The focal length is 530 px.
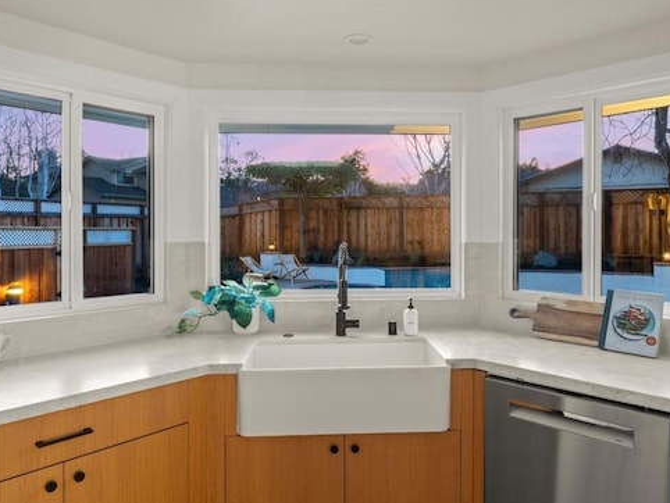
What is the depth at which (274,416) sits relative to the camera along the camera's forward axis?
207cm

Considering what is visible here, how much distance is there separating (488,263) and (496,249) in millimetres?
85

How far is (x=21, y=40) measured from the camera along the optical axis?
2151 mm

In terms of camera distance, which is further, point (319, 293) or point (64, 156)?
point (319, 293)

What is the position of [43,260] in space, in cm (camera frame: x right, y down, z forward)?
(-127, 4, 235)

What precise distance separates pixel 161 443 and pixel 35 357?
70 cm

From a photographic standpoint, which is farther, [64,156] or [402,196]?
[402,196]

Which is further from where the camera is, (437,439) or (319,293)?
(319,293)

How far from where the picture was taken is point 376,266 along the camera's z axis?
9.51ft

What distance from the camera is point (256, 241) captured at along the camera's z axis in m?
2.86

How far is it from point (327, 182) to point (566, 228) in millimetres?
1235

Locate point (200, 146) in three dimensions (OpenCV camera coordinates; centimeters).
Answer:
(-69, -54, 273)

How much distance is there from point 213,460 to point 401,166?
172 cm

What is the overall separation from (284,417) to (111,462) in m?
0.61

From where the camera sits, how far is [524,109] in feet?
8.89

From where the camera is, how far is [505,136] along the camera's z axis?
2782mm

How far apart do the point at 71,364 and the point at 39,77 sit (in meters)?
1.19

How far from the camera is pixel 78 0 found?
1964mm

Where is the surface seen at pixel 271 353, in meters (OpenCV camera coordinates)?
(-0.30, 0.48, 2.54)

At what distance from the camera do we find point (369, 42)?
2358 mm

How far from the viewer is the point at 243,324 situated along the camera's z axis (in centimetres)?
258
